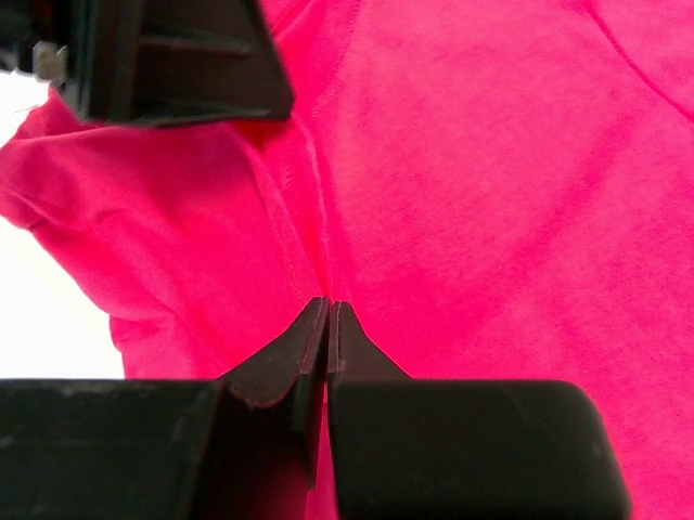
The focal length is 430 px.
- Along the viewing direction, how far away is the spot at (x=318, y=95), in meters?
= 0.224
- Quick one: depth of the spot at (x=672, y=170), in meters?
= 0.196
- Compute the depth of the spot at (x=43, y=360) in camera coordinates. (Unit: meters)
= 0.231
